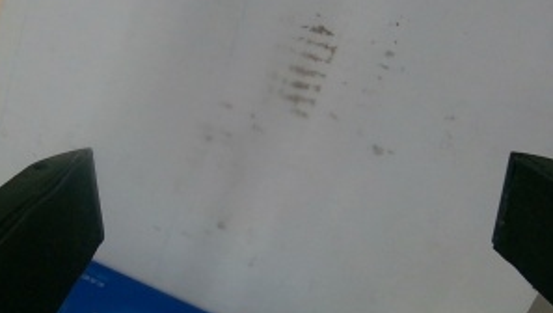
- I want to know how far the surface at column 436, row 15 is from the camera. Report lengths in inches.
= 11.9
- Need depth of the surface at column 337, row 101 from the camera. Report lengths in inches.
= 12.6
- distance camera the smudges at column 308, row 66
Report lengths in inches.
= 12.5
